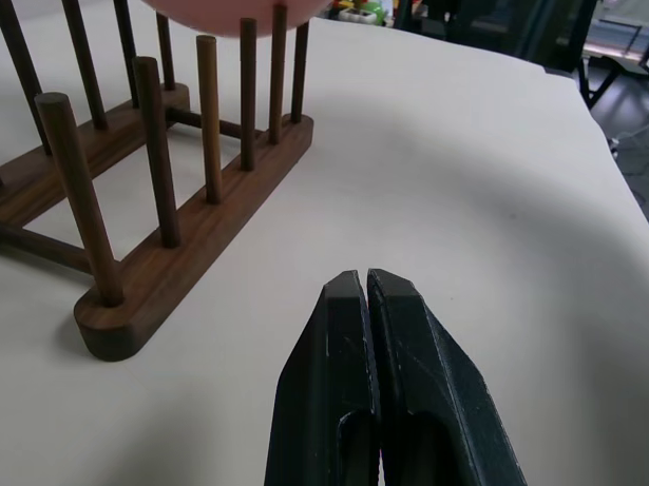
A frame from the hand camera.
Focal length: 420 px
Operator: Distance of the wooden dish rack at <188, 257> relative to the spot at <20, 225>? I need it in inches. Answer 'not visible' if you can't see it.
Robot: approx 4 inches
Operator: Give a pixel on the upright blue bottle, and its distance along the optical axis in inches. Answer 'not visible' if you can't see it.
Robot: not visible
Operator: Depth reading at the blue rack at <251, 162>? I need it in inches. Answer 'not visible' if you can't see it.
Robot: not visible
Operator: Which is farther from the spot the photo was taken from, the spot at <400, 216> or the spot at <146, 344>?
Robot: Probably the spot at <400, 216>.
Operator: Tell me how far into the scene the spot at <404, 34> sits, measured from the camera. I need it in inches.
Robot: 24 inches or so.
